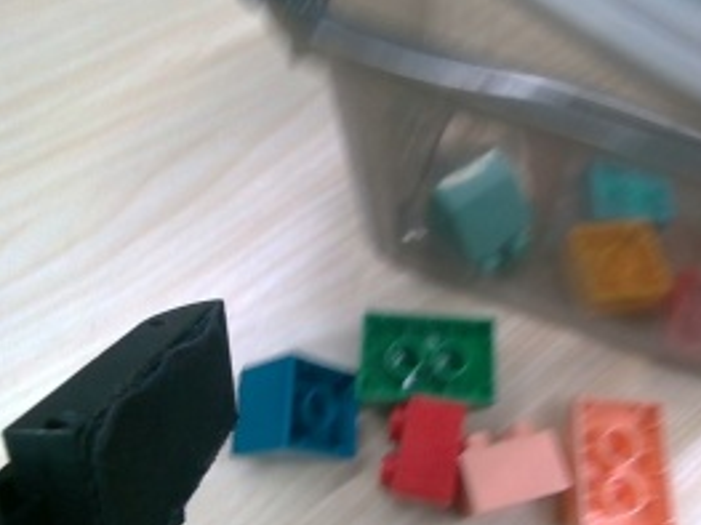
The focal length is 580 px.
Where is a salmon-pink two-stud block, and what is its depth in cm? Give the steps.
Pixel: (515, 473)
Opposite edges: (463, 477), (562, 455)
Apparent span = √((562 - 463)² + (477 - 455)²) = 101 px
True span ≈ 3.3 cm
Distance from the camera = focal length · true span / apparent span = 580 · 3.3 / 101 = 19.0 cm
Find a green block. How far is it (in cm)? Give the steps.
Pixel: (427, 353)
Opposite edges: (363, 359), (494, 359)
Apparent span = 494 - 363 = 131 px
True span ≈ 4.7 cm
Distance from the camera = focal length · true span / apparent span = 580 · 4.7 / 131 = 20.8 cm
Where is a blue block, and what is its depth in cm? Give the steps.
Pixel: (294, 393)
Opposite edges: (294, 449), (299, 358)
Apparent span = √((299 - 294)² + (449 - 358)²) = 91 px
True span ≈ 3.1 cm
Distance from the camera = focal length · true span / apparent span = 580 · 3.1 / 91 = 19.8 cm
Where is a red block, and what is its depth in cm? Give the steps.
Pixel: (425, 425)
Opposite edges: (415, 500), (433, 397)
Apparent span = √((433 - 415)² + (500 - 397)²) = 105 px
True span ≈ 3.2 cm
Distance from the camera = focal length · true span / apparent span = 580 · 3.2 / 105 = 17.7 cm
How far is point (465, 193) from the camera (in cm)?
16.9
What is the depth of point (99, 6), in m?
0.293
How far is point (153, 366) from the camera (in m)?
0.073
